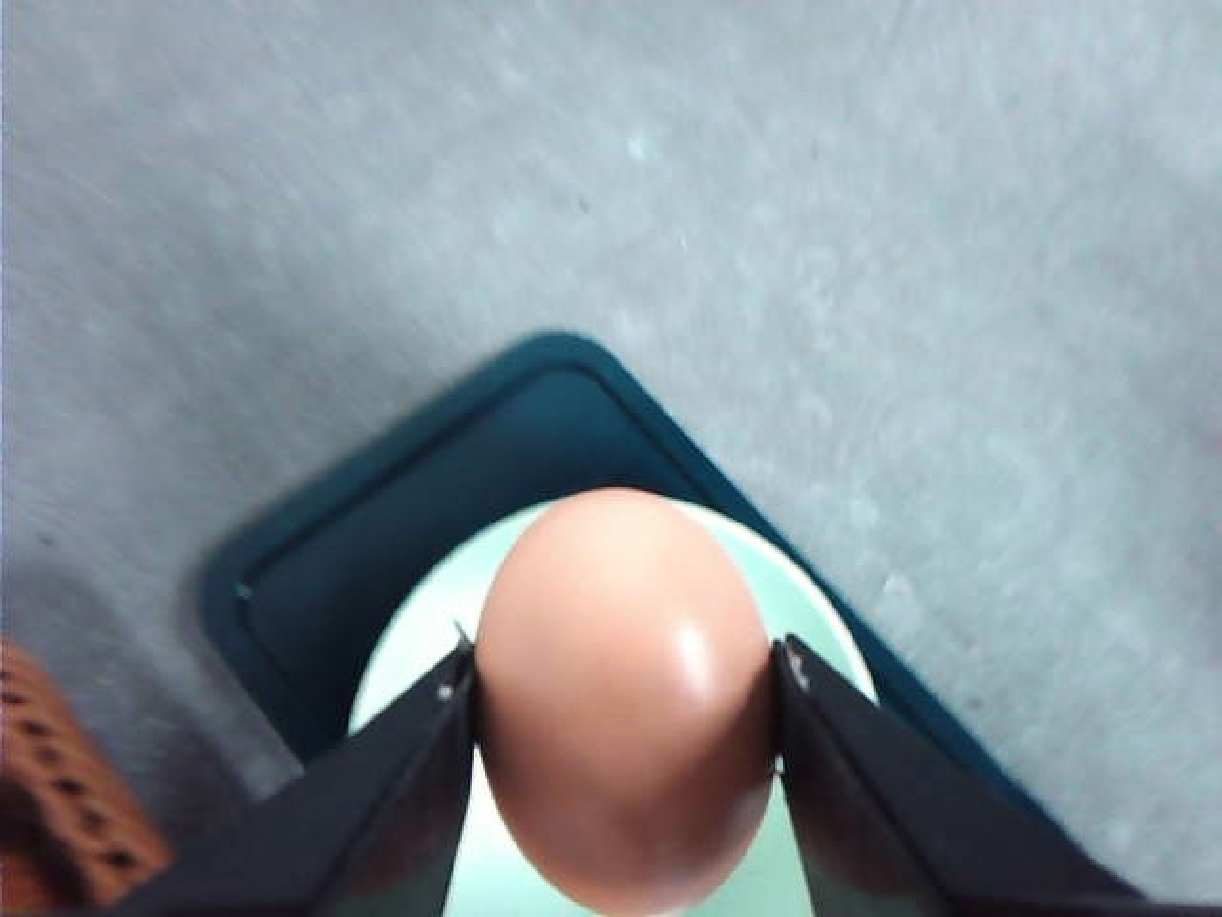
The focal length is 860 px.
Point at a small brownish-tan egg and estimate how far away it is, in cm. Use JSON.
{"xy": [625, 679], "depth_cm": 11.0}
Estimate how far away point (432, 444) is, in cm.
30.4
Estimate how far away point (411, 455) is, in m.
0.30
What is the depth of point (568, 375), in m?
0.32
